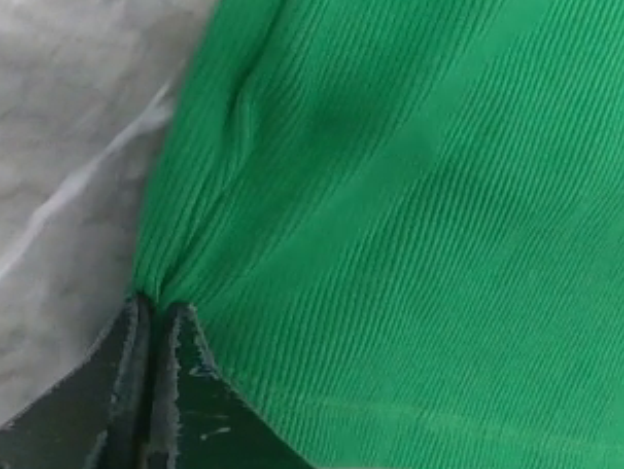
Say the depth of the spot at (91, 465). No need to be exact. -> Depth: 0.07 m.
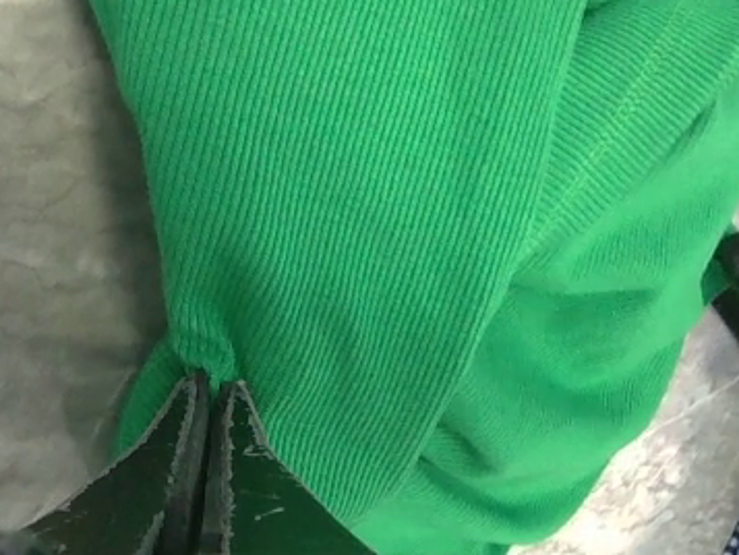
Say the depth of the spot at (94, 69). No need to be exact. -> Depth: 0.14 m.
